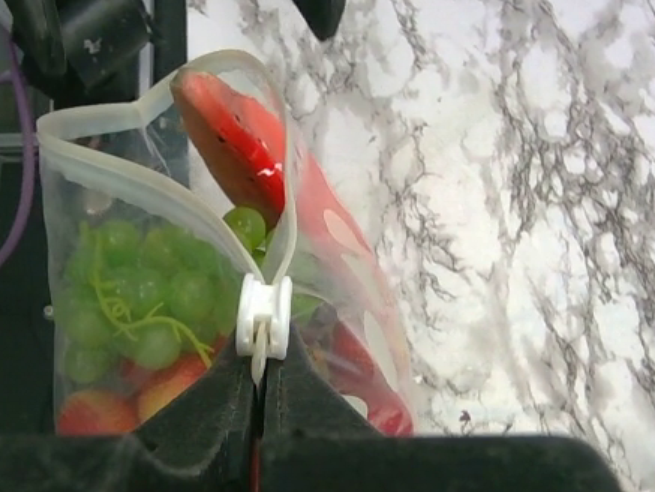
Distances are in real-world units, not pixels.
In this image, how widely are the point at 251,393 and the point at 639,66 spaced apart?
66.1cm

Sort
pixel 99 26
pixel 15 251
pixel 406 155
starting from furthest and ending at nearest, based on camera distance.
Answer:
pixel 406 155 → pixel 15 251 → pixel 99 26

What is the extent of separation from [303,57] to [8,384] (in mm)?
387

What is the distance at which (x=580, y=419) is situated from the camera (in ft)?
1.553

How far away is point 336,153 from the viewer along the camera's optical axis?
535 mm

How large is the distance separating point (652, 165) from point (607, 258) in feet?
0.389

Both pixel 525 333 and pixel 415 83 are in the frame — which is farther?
pixel 415 83

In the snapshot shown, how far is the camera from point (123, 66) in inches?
17.91

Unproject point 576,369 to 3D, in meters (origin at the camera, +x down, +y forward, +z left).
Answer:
(0.101, 0.488, -0.203)

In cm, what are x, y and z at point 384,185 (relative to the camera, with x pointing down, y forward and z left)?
(-5.4, 53.0, -5.0)

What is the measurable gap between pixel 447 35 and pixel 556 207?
20.8cm

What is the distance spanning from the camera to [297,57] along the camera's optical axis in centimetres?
57.1

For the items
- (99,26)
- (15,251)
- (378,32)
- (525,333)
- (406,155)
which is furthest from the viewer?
(378,32)

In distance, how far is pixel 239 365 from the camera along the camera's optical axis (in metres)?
0.108

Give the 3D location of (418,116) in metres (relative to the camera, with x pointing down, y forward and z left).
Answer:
(-0.122, 0.563, -0.086)

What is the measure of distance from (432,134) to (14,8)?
0.474m

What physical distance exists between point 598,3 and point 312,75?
0.335 metres

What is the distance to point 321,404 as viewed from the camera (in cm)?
9.0

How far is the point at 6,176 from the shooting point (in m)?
0.480

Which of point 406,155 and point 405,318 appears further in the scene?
point 406,155

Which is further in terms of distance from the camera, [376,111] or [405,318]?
[376,111]

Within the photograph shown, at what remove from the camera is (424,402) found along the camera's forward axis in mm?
461

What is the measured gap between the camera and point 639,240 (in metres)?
0.544
